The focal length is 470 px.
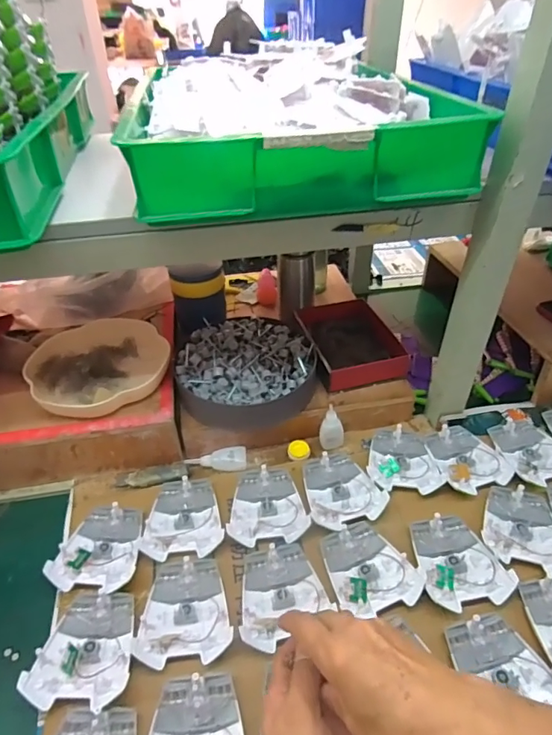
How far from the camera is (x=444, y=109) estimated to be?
0.511 m

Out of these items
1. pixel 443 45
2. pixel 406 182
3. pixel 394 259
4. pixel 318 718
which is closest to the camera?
pixel 318 718

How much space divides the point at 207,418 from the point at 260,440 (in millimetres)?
87

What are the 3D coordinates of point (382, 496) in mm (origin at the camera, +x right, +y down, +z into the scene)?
(136, 164, 596)

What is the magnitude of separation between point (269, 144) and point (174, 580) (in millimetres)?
472

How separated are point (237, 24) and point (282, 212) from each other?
3.126 ft

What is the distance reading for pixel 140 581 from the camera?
54.0 centimetres

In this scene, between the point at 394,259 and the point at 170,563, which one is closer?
the point at 170,563

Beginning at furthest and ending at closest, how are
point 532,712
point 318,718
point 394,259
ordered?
point 394,259 > point 318,718 > point 532,712

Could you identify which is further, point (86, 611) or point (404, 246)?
point (404, 246)

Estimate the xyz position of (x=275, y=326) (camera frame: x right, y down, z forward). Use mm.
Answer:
(-1, -65, 749)

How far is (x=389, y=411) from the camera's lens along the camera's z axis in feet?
2.307

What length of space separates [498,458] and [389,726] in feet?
1.408

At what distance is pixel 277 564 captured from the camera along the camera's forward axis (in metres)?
0.550

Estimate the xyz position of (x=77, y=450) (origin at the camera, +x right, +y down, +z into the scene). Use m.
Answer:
(-0.270, 0.114, 0.637)

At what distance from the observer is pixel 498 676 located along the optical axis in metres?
0.455

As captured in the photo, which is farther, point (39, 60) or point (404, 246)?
point (404, 246)

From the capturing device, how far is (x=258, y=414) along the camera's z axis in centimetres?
64.4

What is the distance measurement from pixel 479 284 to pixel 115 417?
1.638 feet

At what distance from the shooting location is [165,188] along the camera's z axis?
438 millimetres

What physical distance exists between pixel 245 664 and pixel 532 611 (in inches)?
12.24

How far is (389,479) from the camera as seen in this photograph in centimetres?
62.4

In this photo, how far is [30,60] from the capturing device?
0.614 meters
